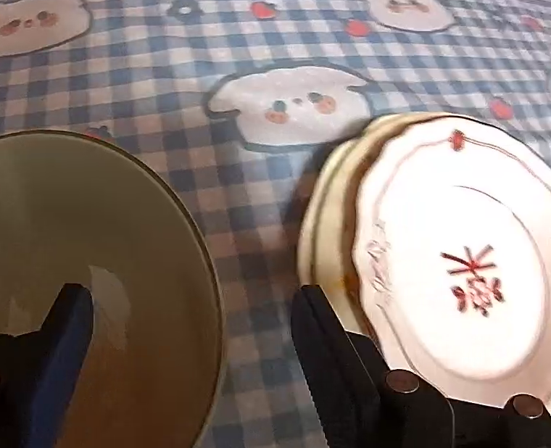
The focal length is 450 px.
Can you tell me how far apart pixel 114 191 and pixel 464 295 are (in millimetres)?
186

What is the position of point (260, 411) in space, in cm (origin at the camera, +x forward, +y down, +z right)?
(20.6, 9.2, -0.4)

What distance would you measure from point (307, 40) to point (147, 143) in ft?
0.506

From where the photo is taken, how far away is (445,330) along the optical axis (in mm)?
213

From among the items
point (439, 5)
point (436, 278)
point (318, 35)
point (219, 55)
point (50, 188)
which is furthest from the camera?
point (439, 5)

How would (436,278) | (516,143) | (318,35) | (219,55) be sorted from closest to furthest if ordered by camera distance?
(436,278) < (516,143) < (219,55) < (318,35)

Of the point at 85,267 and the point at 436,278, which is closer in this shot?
the point at 85,267

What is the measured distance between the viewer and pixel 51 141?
0.127 metres

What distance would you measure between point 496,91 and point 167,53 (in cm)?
27.9

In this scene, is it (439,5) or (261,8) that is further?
(439,5)

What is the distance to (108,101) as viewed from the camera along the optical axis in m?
0.264

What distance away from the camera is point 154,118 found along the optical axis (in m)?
0.265

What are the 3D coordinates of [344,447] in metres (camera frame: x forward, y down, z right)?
(0.080, 0.044, 0.015)

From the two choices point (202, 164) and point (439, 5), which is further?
point (439, 5)

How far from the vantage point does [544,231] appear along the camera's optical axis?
0.798ft

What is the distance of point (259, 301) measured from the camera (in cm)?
23.0

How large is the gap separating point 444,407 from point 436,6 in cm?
41.8

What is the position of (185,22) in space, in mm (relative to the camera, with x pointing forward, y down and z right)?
(308, -152, -64)

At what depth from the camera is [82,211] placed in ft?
0.440

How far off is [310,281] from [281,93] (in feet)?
0.483

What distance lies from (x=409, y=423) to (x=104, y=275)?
0.105 m

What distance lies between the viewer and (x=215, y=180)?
0.255 meters

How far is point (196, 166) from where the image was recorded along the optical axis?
256mm
